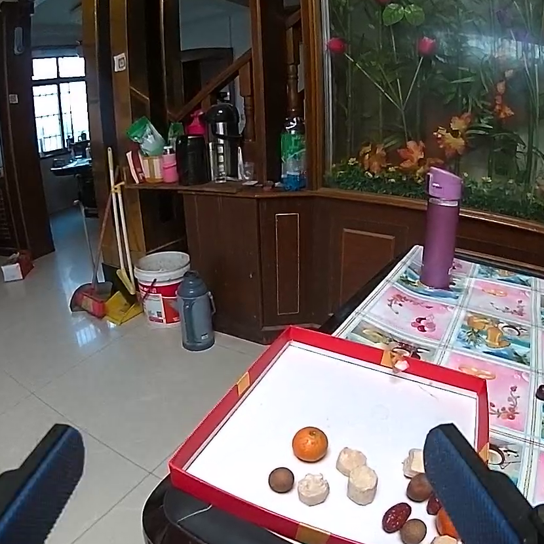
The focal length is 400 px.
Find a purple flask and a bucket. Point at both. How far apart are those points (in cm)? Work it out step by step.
Purple flask: pixel (444, 185), depth ≈ 62.1 cm
Bucket: pixel (159, 274), depth ≈ 197.0 cm
Offset in the image plane ≈ 79.5 cm
Depth offset = 197.0 − 62.1 = 134.9 cm
Distance = √(offset in the image plane² + depth offset²) = √(79.5² + 134.9²) = 156.6 cm
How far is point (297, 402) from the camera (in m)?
0.427
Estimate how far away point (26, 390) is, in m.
1.620
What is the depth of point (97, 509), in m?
1.096
